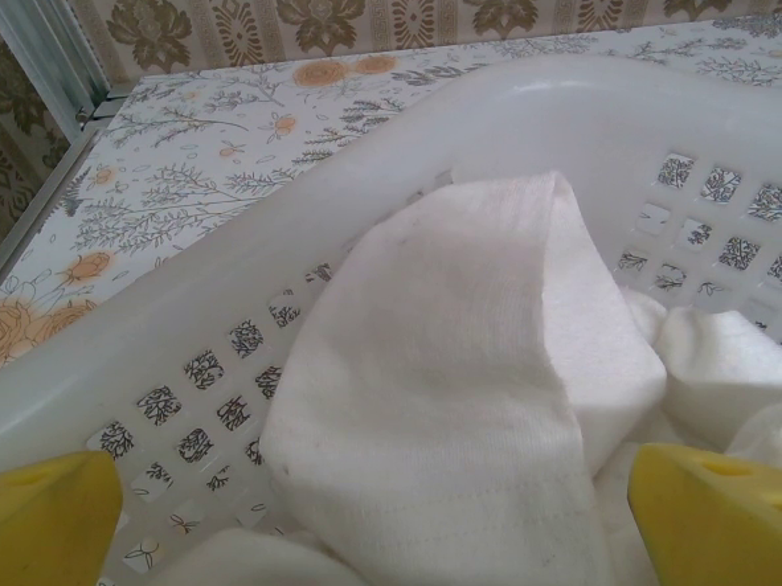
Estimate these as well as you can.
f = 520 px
Which way should I jog the tool to line it up with the cream-white t-shirt located at x=465, y=363, left or right?

Right.

teleop check: sideways distance from claw to the white basket located at x=200, y=348, in mm?

Left: 34 millimetres.

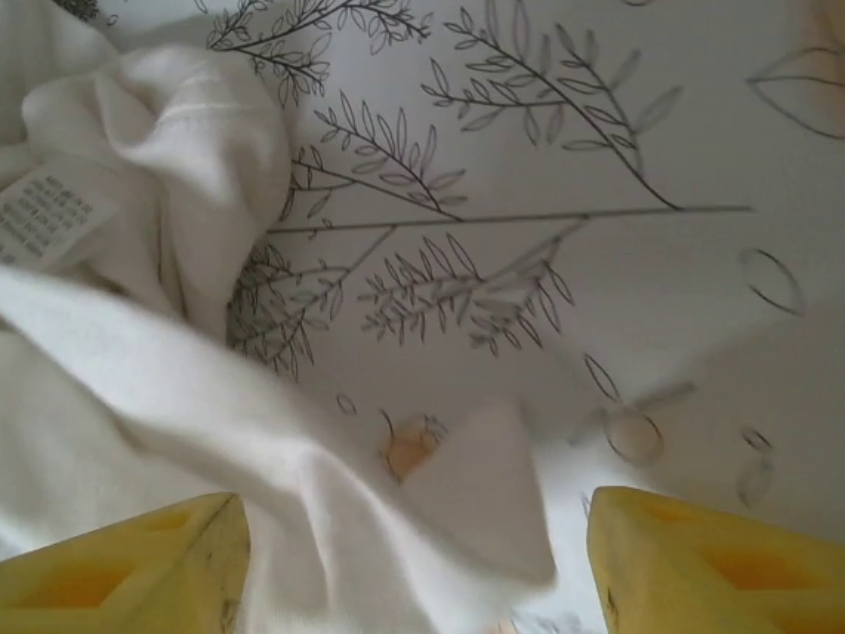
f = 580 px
Which way should I jog the tool to line it up with the care label located at x=37, y=215, left or right?

Left.

teleop check: sideways distance from claw to the cloth located at x=481, y=511, in mm?

Right: 12 millimetres.

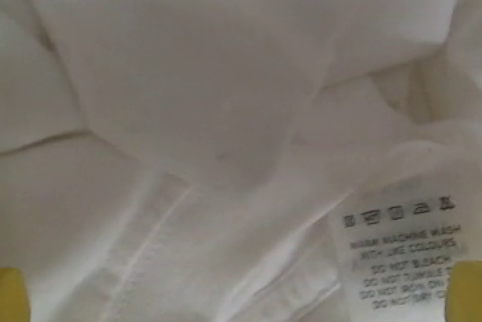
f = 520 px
teleop check: sideways distance from claw to the white shirt located at x=249, y=5, in mm?

Right: 2 millimetres.

